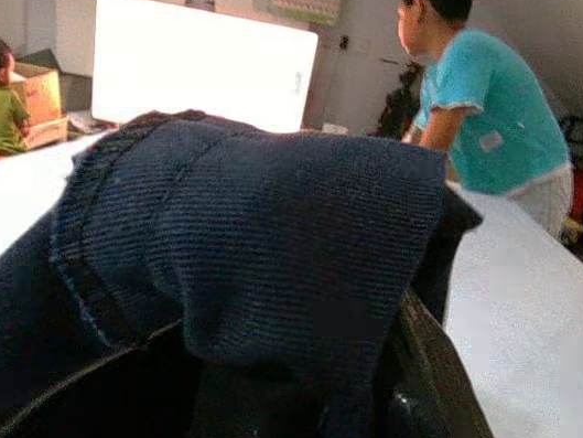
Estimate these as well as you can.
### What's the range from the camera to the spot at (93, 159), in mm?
Roughly 72mm from the viewpoint.

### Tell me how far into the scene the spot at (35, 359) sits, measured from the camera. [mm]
The depth is 72mm.

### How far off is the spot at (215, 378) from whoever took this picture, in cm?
It's roughly 6.7cm from the lens.

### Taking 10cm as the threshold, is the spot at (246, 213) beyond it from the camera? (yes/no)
No.

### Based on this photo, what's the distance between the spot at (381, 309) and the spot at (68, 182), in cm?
Around 5.3cm.

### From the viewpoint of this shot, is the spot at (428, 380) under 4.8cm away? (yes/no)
No.

